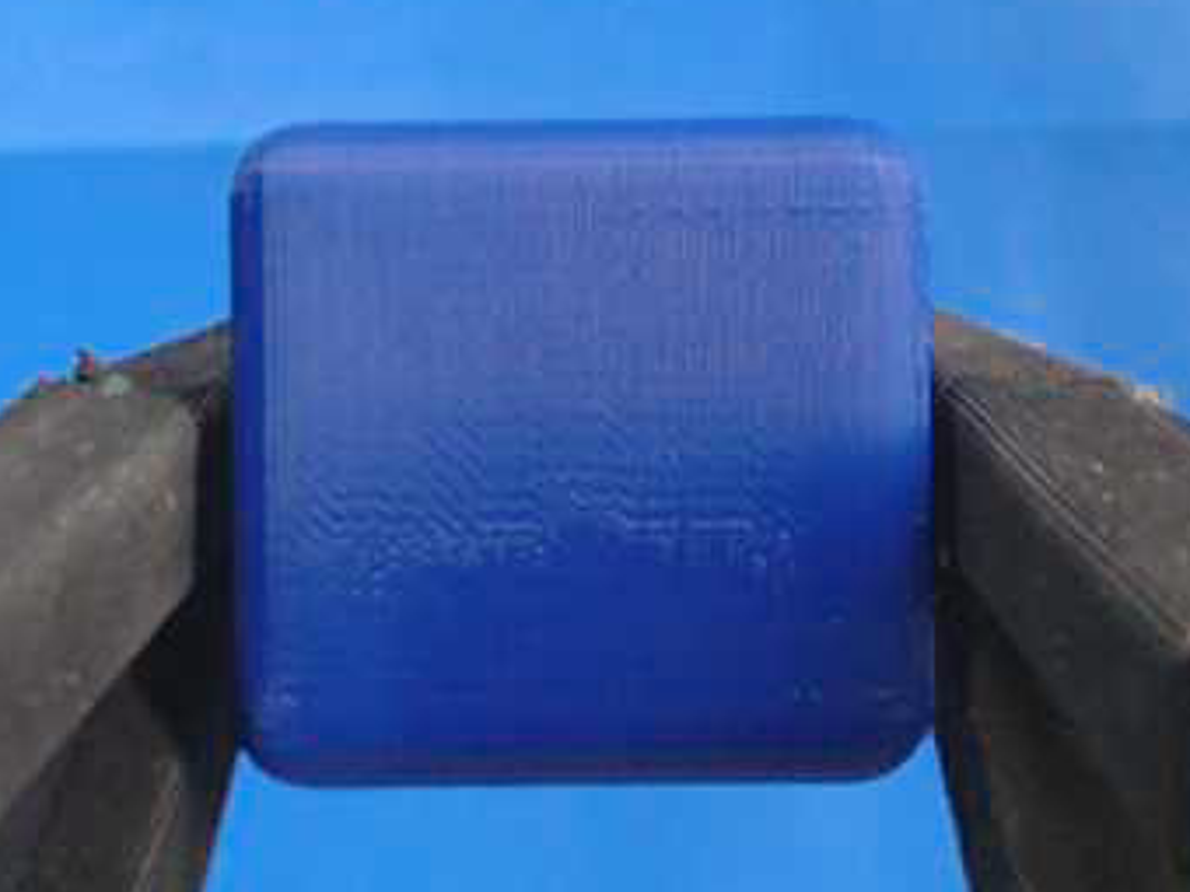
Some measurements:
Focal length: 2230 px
The physical width of the blue block near x=586, y=411 comes out to 1.7 inches.
The blue block near x=586, y=411 appears at a camera distance of 5.3 inches.
